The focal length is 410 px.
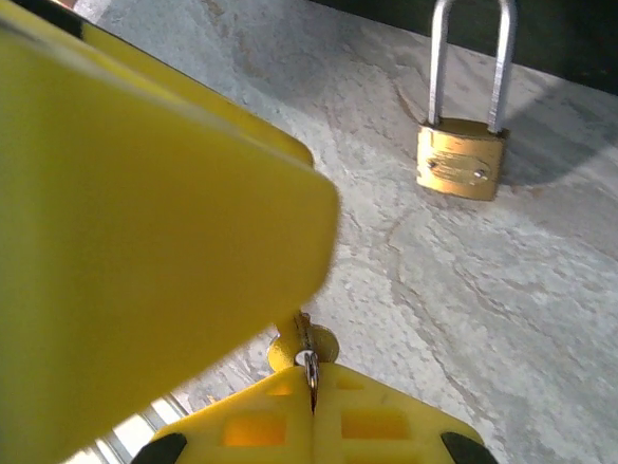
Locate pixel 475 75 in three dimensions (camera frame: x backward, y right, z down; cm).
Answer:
(-16.7, 6.8, -6.4)

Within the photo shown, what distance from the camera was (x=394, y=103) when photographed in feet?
0.595

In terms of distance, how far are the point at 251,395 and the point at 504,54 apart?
11.7cm

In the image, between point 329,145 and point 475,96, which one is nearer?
point 475,96

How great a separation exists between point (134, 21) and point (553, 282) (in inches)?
11.39

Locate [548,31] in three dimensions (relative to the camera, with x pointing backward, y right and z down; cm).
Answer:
(-13.3, 7.8, -6.6)

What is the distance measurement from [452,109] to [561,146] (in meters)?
0.043

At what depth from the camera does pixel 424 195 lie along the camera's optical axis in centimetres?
17.0

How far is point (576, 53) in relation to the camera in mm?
136

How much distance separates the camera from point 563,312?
0.464 feet

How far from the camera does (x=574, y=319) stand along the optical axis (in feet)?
0.459

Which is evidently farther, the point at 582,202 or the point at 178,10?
the point at 178,10

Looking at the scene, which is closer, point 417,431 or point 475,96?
point 417,431

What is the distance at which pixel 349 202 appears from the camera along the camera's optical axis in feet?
0.604

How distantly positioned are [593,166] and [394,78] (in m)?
0.086

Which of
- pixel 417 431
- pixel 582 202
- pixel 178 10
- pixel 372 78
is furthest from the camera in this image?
pixel 178 10

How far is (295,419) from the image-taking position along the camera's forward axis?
69 millimetres

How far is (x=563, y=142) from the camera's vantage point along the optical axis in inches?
5.87

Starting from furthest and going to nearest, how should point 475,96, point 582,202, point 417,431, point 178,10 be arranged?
1. point 178,10
2. point 475,96
3. point 582,202
4. point 417,431

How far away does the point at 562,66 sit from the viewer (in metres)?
0.145

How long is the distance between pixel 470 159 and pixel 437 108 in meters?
0.021

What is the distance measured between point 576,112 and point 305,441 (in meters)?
0.151

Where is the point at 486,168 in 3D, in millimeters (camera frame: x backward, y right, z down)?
(-143, 62, -22)
